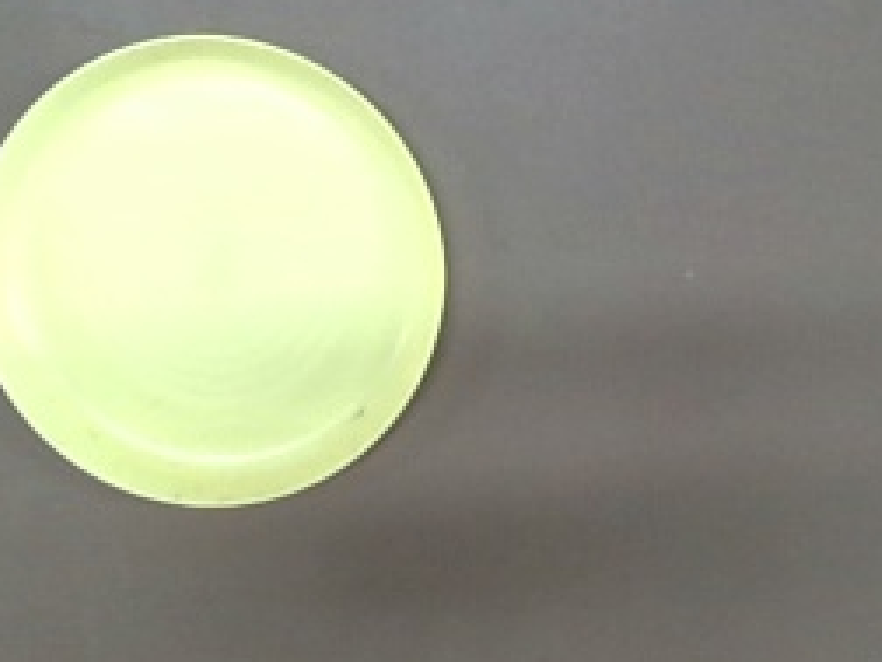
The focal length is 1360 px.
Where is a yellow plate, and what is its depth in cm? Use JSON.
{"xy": [204, 236], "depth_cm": 53.7}
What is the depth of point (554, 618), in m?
0.563
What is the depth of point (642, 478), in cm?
55.3
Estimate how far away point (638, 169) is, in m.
0.535
